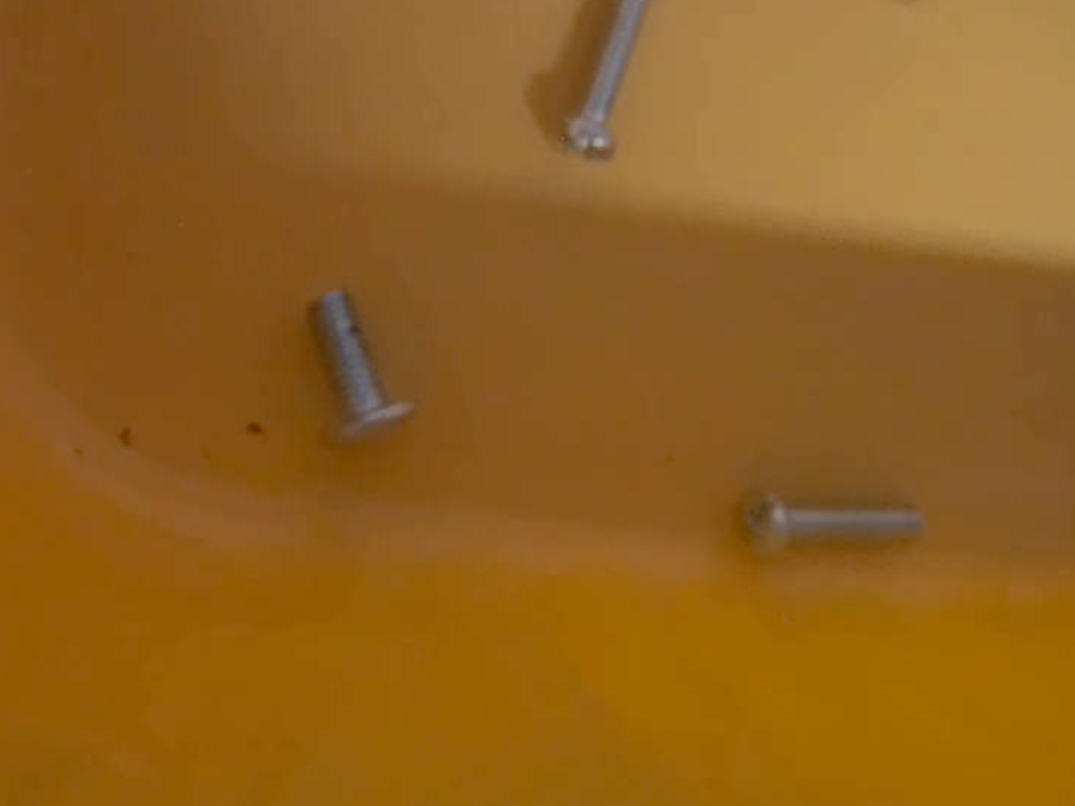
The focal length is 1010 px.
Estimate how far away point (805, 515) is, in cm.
12.2
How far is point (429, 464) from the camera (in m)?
0.116
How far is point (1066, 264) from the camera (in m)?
0.127
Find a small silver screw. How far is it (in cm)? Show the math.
Pixel: (375, 414)
Opposite edges: (309, 311), (380, 433)
Apparent span = sqrt((380 - 309)^2 + (433 - 311)^2) = 141 px
Actual span ≈ 1.5 cm
Depth = focal length * actual span / apparent span = 1010 * 1.5 / 141 = 10.7 cm
